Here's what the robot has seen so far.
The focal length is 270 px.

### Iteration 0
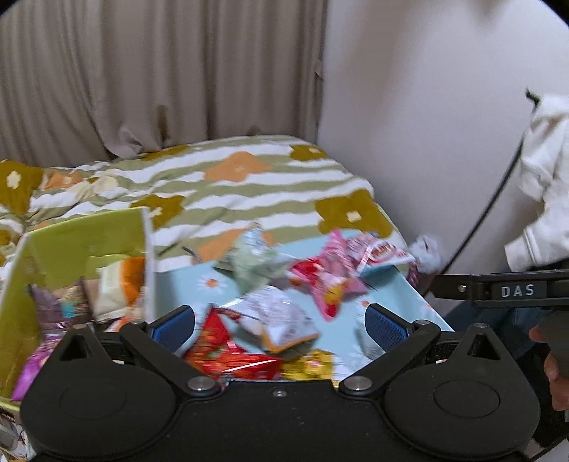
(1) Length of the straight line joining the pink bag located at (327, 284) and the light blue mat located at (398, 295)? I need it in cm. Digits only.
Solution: 14.2
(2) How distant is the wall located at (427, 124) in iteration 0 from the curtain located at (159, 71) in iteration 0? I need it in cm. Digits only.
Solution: 119.7
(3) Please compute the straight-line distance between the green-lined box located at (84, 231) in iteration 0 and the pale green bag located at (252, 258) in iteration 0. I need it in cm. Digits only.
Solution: 29.5

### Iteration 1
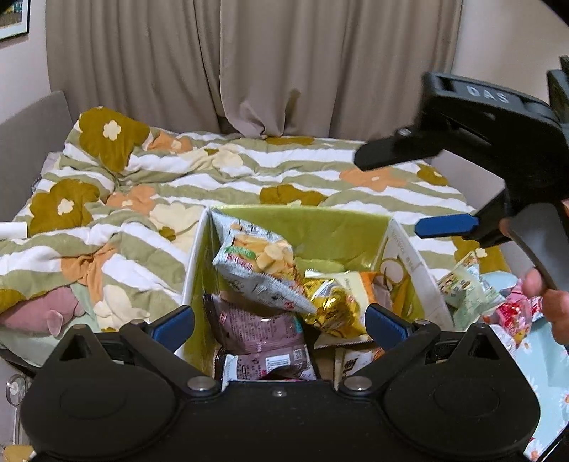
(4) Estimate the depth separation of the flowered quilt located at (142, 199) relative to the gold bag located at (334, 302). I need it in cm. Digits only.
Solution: 55.0
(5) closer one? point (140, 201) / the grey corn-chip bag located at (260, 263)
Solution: grey corn-chip bag located at (260, 263)
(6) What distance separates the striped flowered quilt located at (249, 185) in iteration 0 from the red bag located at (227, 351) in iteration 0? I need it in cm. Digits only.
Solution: 79.5
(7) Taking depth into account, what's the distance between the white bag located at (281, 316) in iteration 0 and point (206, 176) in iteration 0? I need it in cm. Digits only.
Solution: 86.8

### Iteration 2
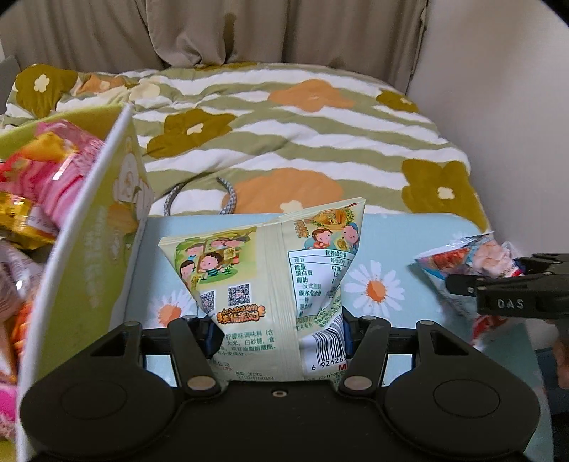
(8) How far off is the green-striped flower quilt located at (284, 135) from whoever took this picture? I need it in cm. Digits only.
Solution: 63.9
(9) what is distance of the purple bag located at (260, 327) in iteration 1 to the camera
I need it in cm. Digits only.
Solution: 24.4
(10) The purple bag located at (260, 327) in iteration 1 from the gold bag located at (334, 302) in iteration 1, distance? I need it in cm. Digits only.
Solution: 7.6
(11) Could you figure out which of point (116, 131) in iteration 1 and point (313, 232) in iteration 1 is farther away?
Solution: point (116, 131) in iteration 1
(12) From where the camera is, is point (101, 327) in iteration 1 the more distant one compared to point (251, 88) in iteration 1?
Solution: No
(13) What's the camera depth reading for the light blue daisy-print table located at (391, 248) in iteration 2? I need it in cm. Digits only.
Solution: 26.7
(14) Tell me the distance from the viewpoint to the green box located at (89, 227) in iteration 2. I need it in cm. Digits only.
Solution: 13.1
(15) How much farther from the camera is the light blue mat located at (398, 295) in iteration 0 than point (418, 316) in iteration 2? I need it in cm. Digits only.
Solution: 20.0
